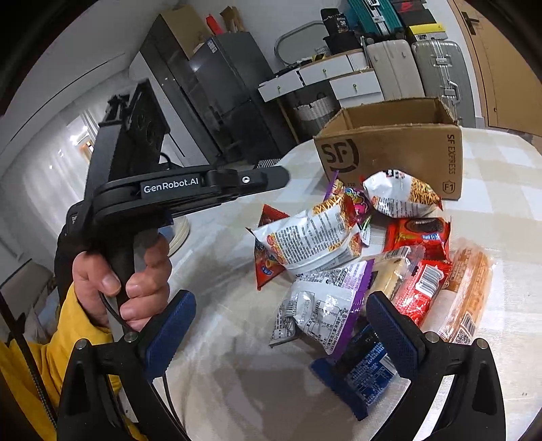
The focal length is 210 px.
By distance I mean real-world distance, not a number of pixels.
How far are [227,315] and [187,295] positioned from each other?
150 millimetres

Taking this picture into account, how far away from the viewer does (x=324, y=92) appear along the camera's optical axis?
4.885 feet

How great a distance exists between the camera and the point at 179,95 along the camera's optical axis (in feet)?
6.286

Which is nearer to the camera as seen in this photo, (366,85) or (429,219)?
(429,219)

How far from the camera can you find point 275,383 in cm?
14.6

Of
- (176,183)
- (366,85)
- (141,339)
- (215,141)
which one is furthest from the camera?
(215,141)

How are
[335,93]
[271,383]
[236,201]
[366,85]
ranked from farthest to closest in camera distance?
[335,93], [366,85], [236,201], [271,383]

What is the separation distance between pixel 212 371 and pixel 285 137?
80.01 inches

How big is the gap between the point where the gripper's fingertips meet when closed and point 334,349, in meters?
0.057

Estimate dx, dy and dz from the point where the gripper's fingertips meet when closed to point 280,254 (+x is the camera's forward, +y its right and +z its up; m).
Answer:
(0.054, -0.001, 0.020)

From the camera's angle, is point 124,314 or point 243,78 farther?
point 243,78

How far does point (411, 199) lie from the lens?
16.6 cm

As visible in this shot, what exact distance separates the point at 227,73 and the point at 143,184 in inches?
79.99

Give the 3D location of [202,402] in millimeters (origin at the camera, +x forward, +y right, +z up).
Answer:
(149, -80, -170)

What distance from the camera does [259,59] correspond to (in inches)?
59.69

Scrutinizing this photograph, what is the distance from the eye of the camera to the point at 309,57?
1184 millimetres

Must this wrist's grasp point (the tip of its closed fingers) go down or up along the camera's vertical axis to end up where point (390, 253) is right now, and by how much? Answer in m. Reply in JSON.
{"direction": "up", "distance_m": 0.022}

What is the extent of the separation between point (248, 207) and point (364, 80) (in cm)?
130.5

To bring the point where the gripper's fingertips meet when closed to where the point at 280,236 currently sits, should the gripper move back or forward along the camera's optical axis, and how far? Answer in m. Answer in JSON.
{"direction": "forward", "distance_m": 0.048}

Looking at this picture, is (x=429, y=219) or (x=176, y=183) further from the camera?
(x=429, y=219)

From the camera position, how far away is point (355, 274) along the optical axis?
148mm

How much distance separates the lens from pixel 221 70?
4.670ft

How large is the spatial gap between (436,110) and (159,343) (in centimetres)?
41.8

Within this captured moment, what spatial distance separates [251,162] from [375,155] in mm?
2209

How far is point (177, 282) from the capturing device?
0.329 metres

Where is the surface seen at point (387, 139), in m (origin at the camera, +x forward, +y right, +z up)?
(0.195, 0.121, 0.108)

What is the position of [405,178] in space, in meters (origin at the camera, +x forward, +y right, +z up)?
(0.171, 0.122, 0.056)
